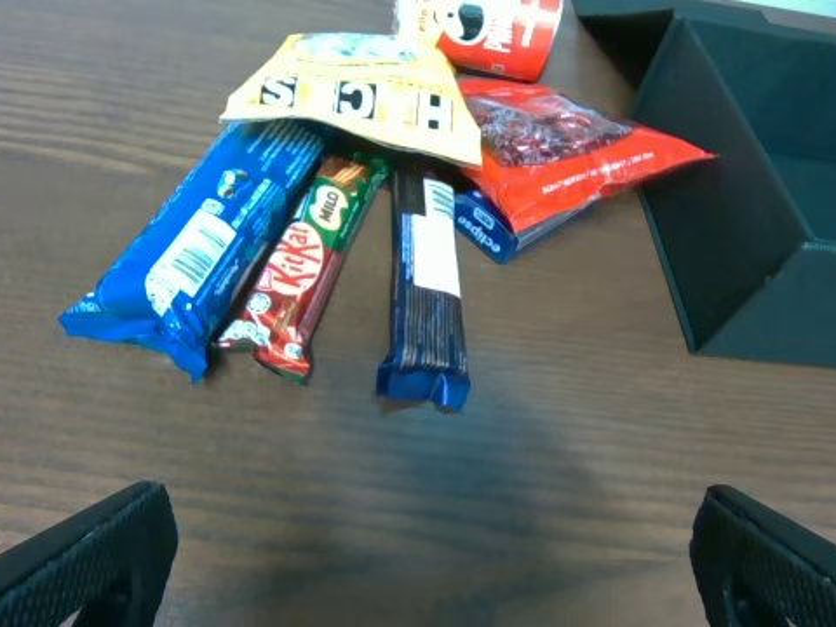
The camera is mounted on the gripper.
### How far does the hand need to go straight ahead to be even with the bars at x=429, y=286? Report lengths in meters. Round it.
About 0.15 meters along the axis.

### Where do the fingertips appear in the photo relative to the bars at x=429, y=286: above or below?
The fingertips appear below the bars at x=429, y=286 in the photo.

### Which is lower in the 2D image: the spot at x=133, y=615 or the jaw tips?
In the 2D image, the spot at x=133, y=615 appears lower than the jaw tips.

